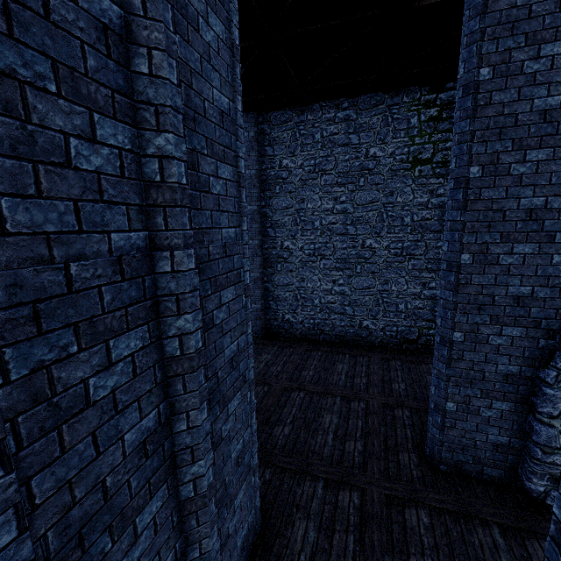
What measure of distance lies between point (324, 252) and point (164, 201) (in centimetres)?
1024

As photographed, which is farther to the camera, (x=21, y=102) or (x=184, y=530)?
(x=184, y=530)

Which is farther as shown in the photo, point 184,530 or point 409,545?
point 409,545

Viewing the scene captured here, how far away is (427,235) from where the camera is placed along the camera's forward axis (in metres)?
10.7

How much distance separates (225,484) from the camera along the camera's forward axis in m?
3.63

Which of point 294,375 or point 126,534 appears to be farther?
point 294,375

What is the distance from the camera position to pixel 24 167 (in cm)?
144

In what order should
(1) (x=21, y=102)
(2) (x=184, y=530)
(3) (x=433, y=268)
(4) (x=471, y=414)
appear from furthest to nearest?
(3) (x=433, y=268), (4) (x=471, y=414), (2) (x=184, y=530), (1) (x=21, y=102)

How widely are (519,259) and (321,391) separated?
6.26 m

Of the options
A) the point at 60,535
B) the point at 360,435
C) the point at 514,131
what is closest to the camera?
the point at 60,535

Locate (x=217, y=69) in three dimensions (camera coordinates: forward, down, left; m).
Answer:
(3.10, -2.33, 0.69)

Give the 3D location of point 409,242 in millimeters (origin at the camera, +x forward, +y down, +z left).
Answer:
(10953, -1489, -5049)

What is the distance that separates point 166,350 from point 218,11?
142 inches

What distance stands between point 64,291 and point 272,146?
38.8 ft

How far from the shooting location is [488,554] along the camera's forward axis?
445 centimetres

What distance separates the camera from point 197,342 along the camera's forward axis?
8.56ft

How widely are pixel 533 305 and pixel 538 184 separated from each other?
205 cm

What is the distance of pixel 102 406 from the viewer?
190 cm

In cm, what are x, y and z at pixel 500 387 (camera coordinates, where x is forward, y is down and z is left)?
(532, 202, -418)

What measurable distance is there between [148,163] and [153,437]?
224 cm

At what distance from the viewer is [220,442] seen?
345cm

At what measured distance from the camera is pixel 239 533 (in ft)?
13.4

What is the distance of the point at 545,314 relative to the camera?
4.89 metres
